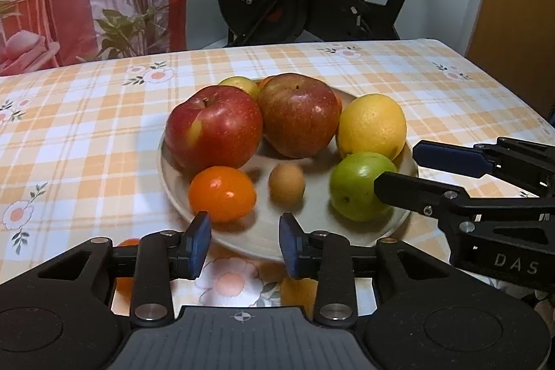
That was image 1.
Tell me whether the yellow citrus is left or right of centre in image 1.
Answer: right
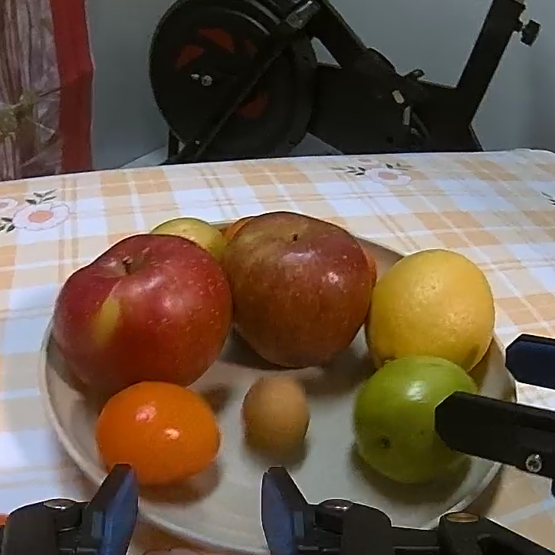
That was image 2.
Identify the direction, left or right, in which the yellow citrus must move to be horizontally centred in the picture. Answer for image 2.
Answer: left
